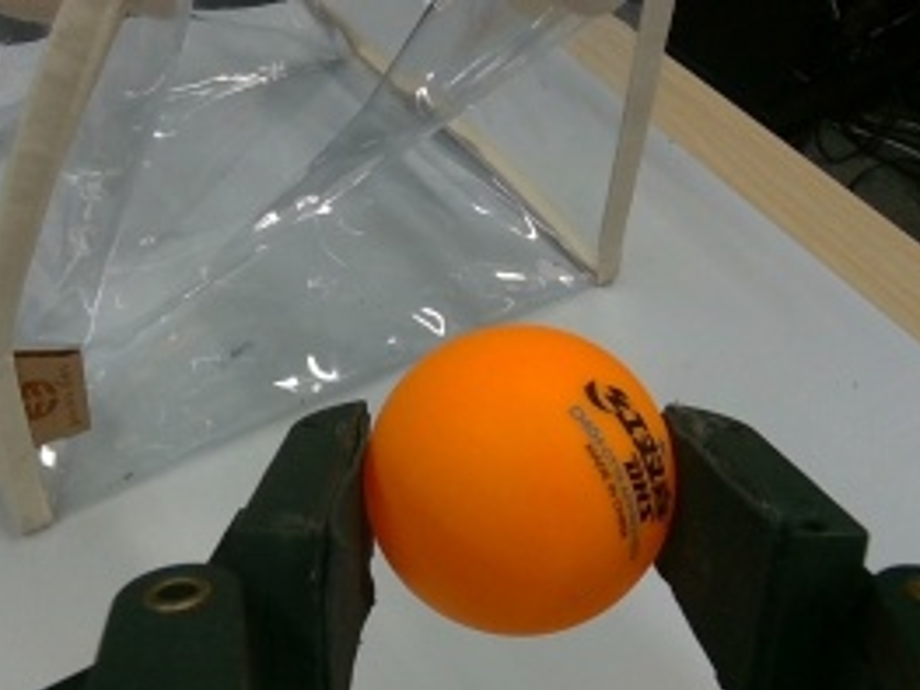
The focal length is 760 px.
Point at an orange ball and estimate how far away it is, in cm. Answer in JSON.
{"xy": [519, 474], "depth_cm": 6.9}
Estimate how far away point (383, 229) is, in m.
0.339
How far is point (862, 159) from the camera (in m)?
1.579
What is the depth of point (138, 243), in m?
0.312
